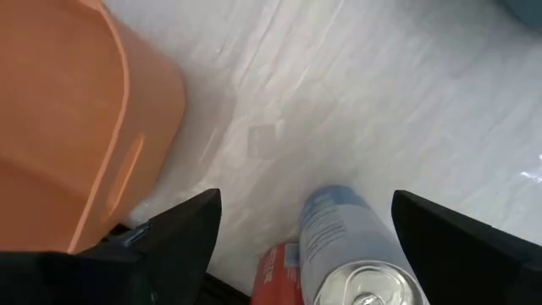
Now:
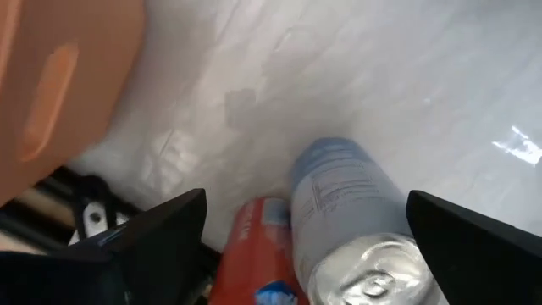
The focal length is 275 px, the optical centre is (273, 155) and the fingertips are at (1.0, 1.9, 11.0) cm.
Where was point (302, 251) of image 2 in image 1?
[308, 283]
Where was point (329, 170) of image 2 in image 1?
[328, 211]
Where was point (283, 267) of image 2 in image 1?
[300, 303]
